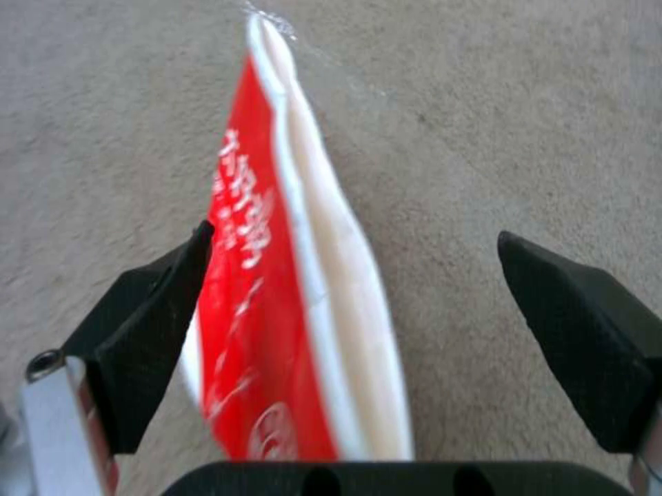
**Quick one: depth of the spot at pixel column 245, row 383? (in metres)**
0.128 m.

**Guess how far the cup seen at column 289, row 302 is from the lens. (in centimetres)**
12.6 cm.

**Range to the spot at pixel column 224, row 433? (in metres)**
0.127 m.

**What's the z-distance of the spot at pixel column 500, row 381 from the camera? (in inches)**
6.7 in.

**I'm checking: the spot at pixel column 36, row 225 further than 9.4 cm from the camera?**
Yes.

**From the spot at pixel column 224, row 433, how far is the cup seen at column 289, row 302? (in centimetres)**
4.5 cm.

